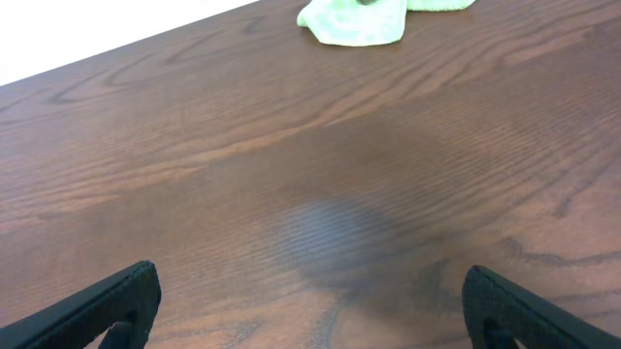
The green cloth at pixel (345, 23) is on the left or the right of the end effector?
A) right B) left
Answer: A) right
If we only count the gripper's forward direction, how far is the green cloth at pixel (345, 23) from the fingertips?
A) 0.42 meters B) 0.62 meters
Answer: A) 0.42 meters
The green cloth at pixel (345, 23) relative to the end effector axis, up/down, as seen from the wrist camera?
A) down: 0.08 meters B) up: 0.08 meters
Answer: B) up: 0.08 meters
